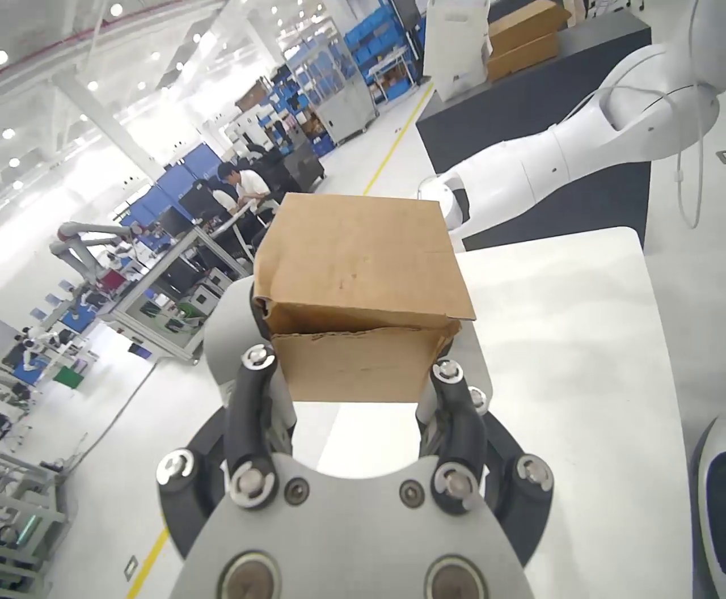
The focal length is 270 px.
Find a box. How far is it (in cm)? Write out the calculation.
Pixel: (361, 294)
Edge pixels: (254, 296), (470, 300)
Apparent span = √((470 - 254)² + (300 - 296)²) = 216 px
Actual span ≈ 7.9 cm
Distance from the camera = focal length · actual span / apparent span = 270 · 7.9 / 216 = 9.9 cm
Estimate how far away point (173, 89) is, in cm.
629.4
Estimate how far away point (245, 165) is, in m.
3.314
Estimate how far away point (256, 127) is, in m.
4.280
